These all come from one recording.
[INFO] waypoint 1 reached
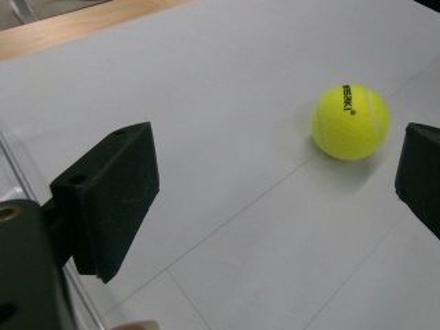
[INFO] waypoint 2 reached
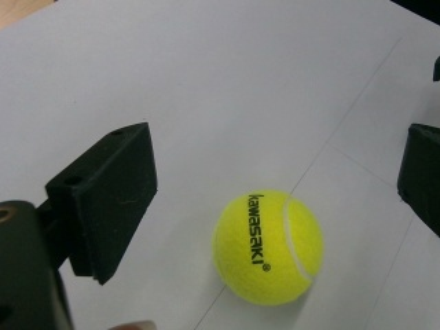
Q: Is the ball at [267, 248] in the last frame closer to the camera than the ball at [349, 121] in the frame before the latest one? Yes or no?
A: yes
